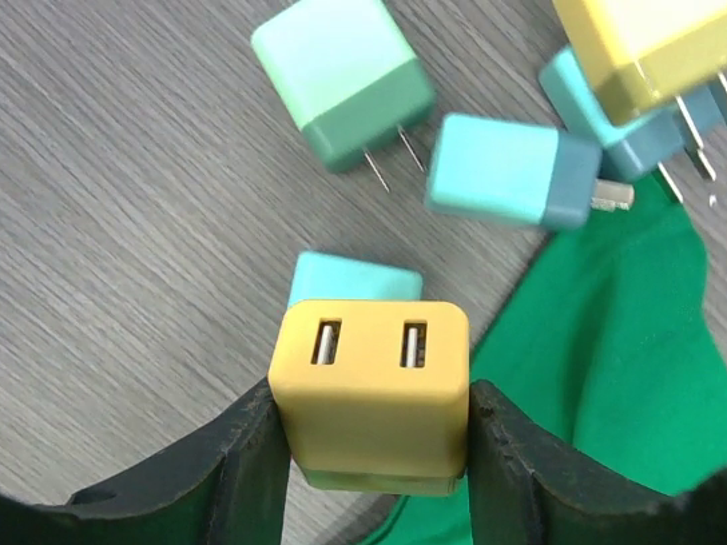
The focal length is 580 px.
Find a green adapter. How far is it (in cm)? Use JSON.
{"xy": [334, 52], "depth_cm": 16.6}
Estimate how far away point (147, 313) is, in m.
0.201
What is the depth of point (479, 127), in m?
0.159
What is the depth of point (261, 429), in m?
0.111
